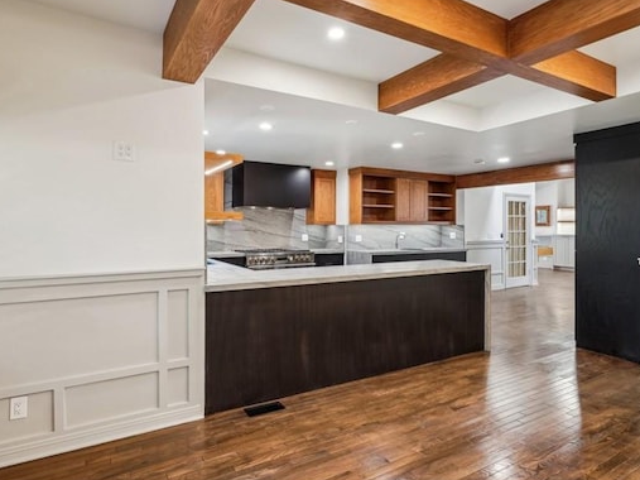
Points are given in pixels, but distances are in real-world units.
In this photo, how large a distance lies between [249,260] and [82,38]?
3752 millimetres

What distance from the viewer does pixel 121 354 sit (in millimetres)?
2333

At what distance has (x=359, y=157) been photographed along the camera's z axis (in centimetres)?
570

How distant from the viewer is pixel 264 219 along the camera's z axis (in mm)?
6425

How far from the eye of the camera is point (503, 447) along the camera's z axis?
2355 millimetres

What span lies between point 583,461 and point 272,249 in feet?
15.8

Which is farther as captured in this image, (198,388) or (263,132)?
(263,132)

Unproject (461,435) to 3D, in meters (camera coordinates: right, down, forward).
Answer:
(0.86, 1.19, 2.49)

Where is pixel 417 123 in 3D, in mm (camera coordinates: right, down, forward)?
(921, -1119, 3853)

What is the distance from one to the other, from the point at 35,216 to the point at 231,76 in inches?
59.4

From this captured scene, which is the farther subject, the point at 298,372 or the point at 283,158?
the point at 283,158

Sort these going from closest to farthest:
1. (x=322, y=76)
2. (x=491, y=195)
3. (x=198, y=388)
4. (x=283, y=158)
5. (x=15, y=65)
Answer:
1. (x=15, y=65)
2. (x=198, y=388)
3. (x=322, y=76)
4. (x=283, y=158)
5. (x=491, y=195)

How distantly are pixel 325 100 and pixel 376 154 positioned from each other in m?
2.52

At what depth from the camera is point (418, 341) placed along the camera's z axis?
3.73 metres

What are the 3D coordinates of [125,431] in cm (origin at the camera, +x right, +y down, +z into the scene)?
(-117, 115, 233)

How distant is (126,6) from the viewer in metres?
2.10

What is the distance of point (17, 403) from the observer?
204 cm

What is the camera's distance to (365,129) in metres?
4.08

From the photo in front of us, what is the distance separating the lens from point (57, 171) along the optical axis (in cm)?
212

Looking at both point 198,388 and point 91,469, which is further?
point 198,388

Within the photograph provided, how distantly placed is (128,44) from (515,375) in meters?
3.86

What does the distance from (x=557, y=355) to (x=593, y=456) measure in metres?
2.01

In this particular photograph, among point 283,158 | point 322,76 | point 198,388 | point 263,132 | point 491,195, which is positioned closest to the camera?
point 198,388
